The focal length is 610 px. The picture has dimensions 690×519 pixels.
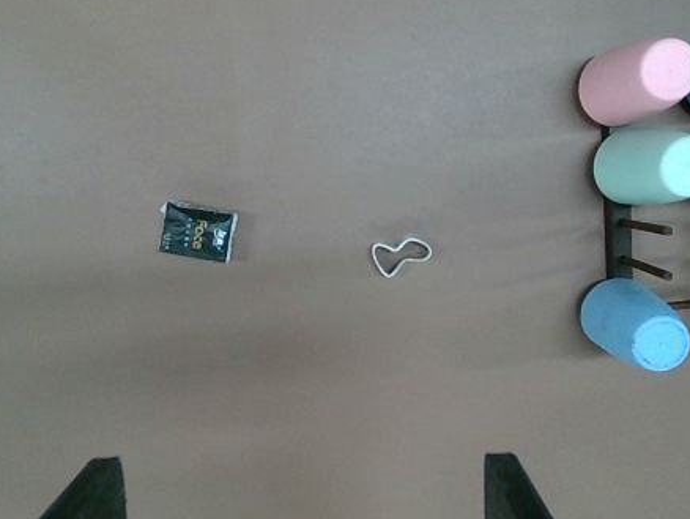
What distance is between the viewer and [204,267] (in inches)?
26.26

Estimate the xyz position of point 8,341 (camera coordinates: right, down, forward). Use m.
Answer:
(-0.378, 0.092, 0.683)

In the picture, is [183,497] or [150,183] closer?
[150,183]

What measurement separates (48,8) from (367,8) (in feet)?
1.09

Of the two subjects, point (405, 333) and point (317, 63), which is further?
point (405, 333)

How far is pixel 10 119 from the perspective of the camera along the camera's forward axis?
0.64 m

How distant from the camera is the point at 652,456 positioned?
695mm

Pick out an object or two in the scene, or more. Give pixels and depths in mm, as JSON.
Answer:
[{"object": "black wrapper", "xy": [197, 234], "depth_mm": 651}]

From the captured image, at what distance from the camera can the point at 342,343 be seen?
67.9cm

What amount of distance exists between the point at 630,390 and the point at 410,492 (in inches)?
10.81

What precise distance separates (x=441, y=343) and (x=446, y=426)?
98mm

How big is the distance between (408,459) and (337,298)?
0.20 meters

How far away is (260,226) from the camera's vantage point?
65.9cm

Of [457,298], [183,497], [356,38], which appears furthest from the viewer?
[183,497]

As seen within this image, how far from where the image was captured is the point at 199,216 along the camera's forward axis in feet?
2.13

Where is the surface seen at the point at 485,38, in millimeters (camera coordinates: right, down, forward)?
(146, -228, 623)

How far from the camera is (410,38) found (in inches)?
24.56

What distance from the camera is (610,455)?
69.6cm
